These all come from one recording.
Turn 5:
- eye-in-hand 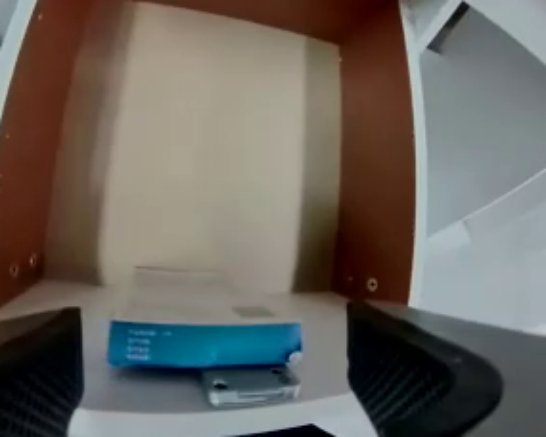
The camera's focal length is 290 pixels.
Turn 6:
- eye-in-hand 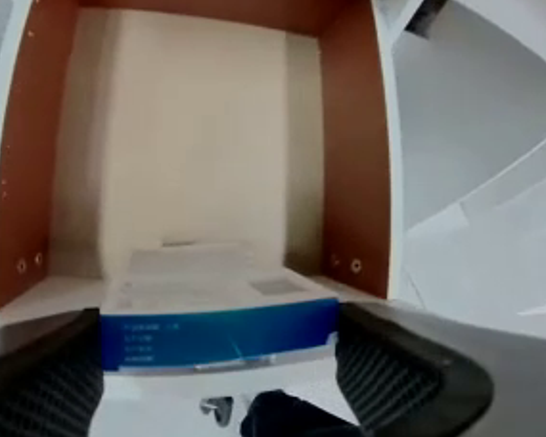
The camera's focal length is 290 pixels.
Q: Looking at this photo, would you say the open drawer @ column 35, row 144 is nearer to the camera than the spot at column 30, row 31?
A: no
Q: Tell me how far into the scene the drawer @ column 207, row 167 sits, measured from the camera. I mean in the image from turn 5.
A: 0.246 metres.
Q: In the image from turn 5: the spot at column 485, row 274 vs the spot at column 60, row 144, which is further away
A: The spot at column 485, row 274 is the more distant one.
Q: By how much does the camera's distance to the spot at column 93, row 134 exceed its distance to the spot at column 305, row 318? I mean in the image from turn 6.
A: The spot at column 93, row 134 sits 0.136 metres further back.
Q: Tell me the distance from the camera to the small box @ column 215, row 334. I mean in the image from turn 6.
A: 0.081 metres, roughly.
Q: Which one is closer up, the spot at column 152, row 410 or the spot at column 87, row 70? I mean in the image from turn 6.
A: Pretty sure it's the spot at column 87, row 70.
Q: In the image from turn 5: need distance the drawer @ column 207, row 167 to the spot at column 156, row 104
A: Somewhere around 0.075 metres.
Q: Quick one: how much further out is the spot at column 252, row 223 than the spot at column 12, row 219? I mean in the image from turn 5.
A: The spot at column 252, row 223 sits 0.124 metres further back.
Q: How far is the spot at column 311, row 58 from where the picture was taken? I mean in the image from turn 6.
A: Roughly 0.300 metres from the viewpoint.
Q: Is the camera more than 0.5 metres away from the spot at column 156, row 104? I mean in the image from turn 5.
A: no
